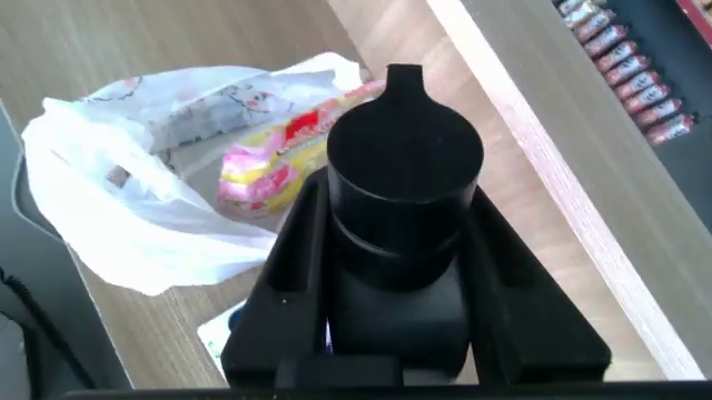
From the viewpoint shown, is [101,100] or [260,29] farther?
[260,29]

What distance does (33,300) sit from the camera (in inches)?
29.77

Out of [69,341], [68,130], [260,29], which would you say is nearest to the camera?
[68,130]

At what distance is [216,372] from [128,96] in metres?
0.303

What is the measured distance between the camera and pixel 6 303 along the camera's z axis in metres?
0.742

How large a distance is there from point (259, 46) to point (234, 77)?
0.113 meters

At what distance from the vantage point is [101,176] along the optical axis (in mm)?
335

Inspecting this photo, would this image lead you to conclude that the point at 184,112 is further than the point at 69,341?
No

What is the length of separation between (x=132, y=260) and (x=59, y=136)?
0.127m

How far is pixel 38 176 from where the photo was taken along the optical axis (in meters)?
0.324

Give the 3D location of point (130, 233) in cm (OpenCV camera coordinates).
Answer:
(-21.0, 3.5, 33.5)

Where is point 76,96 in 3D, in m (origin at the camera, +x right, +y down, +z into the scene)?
(-0.278, -0.099, 0.356)

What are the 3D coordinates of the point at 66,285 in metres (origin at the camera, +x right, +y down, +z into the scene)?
(-0.641, 0.198, 0.791)

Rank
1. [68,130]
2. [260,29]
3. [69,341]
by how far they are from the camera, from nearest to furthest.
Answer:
[68,130] → [260,29] → [69,341]

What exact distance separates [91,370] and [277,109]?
2.428ft

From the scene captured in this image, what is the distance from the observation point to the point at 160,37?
426mm

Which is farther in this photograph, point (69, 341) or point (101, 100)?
point (69, 341)

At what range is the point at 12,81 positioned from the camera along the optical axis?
0.334 metres

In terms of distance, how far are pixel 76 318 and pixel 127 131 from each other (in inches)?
26.84

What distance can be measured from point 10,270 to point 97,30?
26.54 inches

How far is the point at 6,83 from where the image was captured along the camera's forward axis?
33.1cm

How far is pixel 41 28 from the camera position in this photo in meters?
0.364

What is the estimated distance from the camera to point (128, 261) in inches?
13.58
